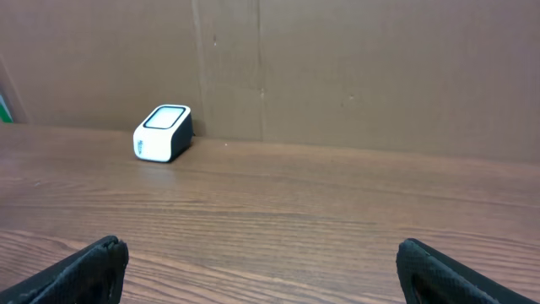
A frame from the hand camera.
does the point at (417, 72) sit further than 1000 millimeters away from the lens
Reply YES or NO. NO.
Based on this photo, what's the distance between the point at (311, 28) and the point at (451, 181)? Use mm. Approximately 382 millimeters.
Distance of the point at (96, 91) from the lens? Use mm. Approximately 734 millimeters.
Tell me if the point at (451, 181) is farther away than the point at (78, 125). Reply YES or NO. NO.
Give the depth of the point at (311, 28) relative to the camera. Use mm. Approximately 531 millimeters.
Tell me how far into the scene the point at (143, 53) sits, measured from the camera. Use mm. Approximately 646 millimeters.
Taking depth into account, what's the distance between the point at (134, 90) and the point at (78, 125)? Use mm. Approximately 255 millimeters.
